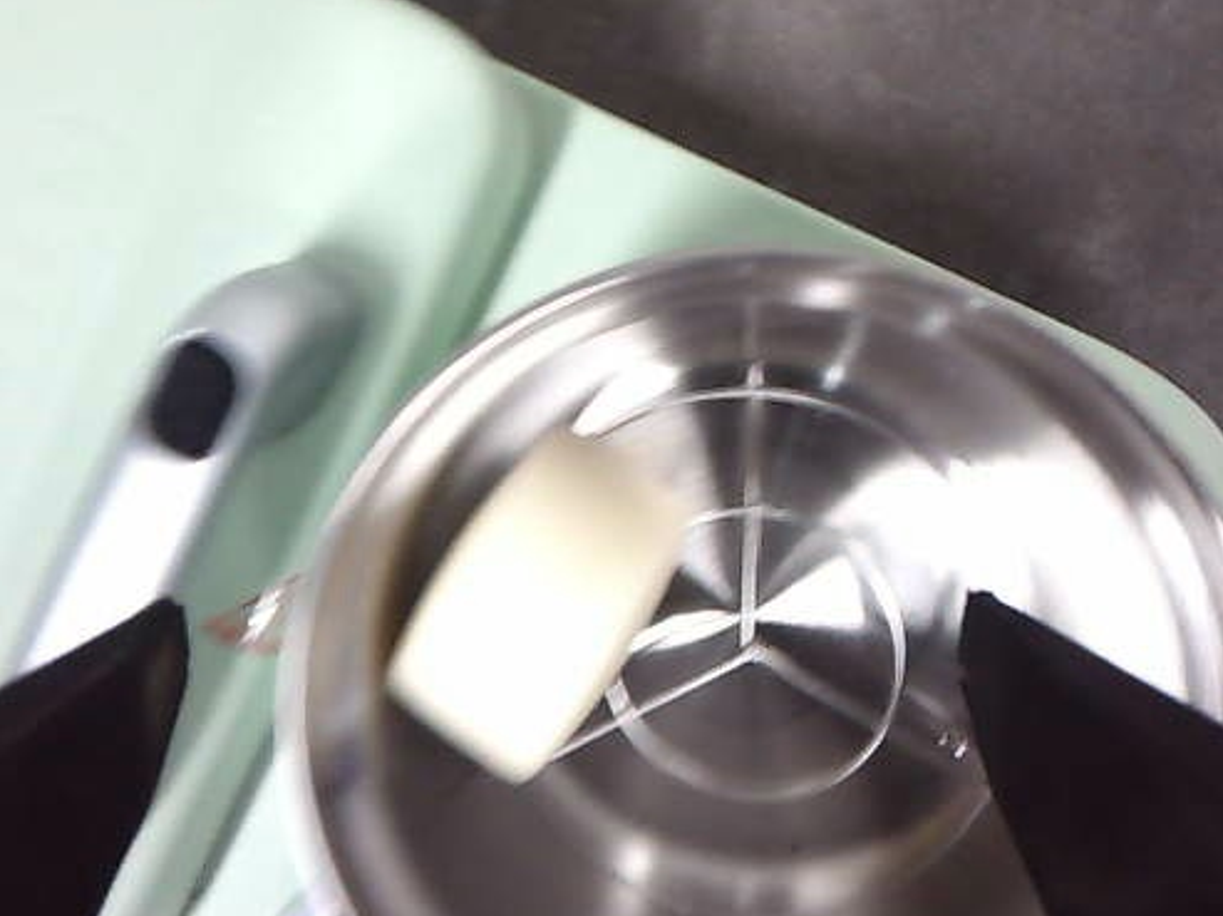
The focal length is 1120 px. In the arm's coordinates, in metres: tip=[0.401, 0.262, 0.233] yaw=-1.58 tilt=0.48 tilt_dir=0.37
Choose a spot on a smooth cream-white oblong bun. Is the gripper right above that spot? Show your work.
Smooth cream-white oblong bun: pixel (534, 604)
Spot straight below the gripper: (652, 566)
Error right in the picture ≈ -0.020 m
Error up in the picture ≈ -0.007 m
Picture right, in the arm's axes = (cos(yaw), sin(yaw)) = (cos(-1.58), sin(-1.58)) = (-0.009, -1.000)
Picture up, in the arm's axes = (-sin(yaw), cos(yaw)) = (1.000, -0.009)
Move = error right * picture right + error up * picture up = -0.020 * (-0.009, -1.000) + (-0.007) * (1.000, -0.009) = (-0.007, 0.020) m
New position = tip + move = (0.401, 0.262) + (-0.007, 0.020) = (0.394, 0.282) m
Length of the move = sqrt((-0.007)^2 + 0.020^2) = 0.021 m
Lined up (within 0.02 m)? 0.021 >= 0.02, so no
